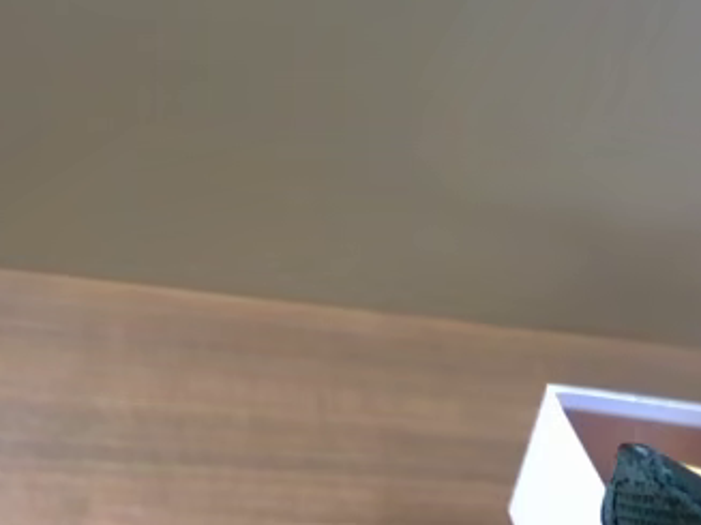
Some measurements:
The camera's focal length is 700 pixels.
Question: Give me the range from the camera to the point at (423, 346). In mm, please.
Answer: About 620 mm

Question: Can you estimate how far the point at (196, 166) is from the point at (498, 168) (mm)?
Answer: About 263 mm

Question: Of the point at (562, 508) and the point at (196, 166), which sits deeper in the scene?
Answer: The point at (196, 166)

